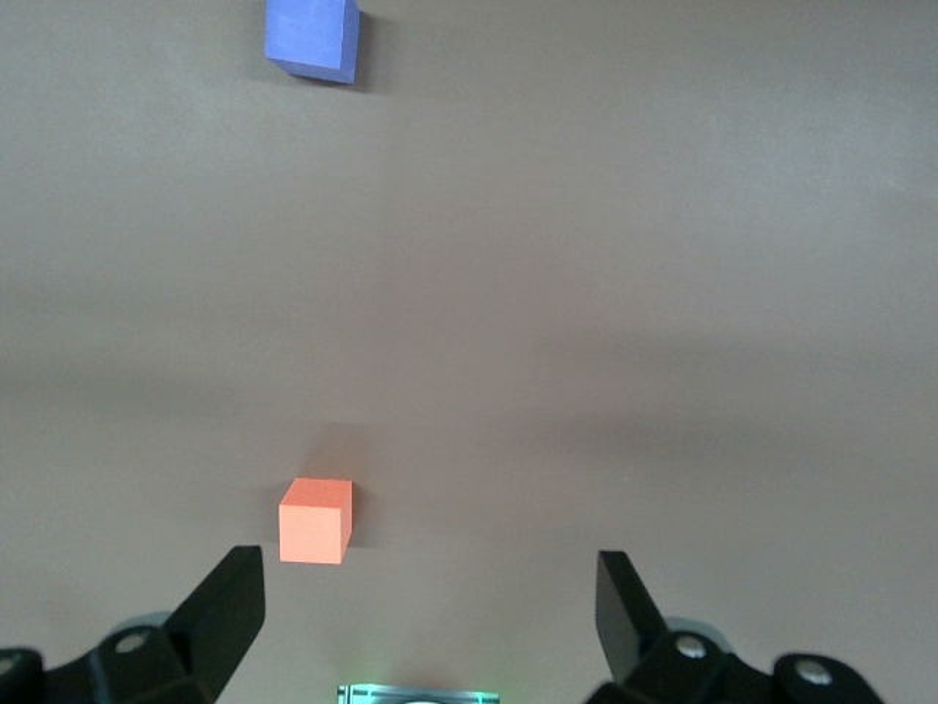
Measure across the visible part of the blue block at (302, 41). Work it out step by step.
Physical span ≈ 7.1 cm
Edges: (266, 41), (356, 41)
Span in pixels = 356 − 266 = 90 px
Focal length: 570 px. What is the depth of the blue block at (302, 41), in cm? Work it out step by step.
Depth = focal length × physical span ÷ span in pixels = 570 × 7.1 ÷ 90 = 45.0 cm
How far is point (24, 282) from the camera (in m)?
0.540
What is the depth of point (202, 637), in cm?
11.5
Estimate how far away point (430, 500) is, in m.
0.613
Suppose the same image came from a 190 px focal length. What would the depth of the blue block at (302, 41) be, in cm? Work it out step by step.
Depth = focal length × physical span ÷ span in pixels = 190 × 7.1 ÷ 90 = 15.0 cm
